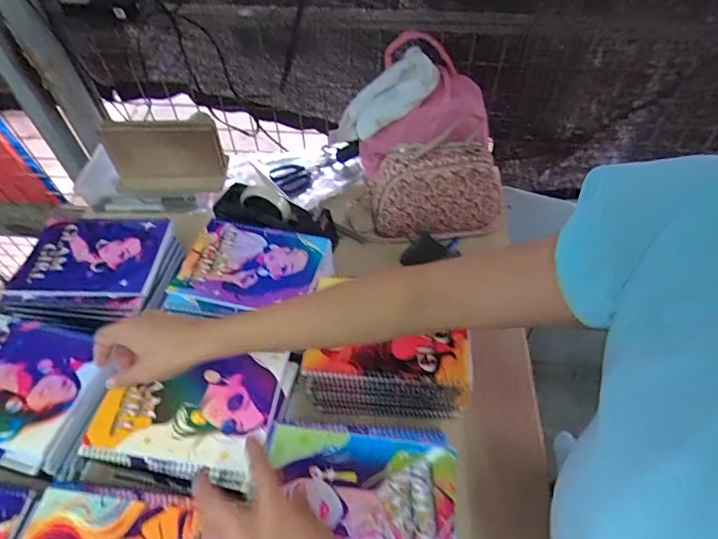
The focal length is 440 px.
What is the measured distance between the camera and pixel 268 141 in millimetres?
1013

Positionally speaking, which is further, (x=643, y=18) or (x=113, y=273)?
(x=643, y=18)

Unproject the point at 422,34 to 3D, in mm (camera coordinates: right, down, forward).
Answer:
(115, -426, 797)

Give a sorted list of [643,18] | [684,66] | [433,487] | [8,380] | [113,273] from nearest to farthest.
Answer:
[433,487]
[8,380]
[113,273]
[643,18]
[684,66]

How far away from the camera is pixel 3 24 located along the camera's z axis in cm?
78.5

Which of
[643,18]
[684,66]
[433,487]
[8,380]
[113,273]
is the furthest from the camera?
[684,66]

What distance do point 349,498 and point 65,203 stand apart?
1.165 meters

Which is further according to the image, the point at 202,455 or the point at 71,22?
the point at 71,22

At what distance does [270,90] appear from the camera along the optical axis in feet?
3.039

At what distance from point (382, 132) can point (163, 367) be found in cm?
60.2

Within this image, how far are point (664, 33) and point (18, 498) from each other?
1230 mm

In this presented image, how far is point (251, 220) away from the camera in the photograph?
758mm

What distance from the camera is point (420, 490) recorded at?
45.3 centimetres

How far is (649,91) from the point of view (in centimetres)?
91.8

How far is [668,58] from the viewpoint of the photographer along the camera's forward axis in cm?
87.5

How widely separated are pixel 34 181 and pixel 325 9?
904 millimetres

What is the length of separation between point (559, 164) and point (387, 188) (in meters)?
0.532

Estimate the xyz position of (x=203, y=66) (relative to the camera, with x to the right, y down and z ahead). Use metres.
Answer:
(-0.316, -0.412, 0.892)

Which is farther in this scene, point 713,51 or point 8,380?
point 713,51

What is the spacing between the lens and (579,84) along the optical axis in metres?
0.895

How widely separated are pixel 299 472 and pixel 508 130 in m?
0.808

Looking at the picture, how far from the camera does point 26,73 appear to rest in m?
0.855

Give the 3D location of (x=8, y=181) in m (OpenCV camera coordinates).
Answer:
(-0.924, -0.232, 1.154)
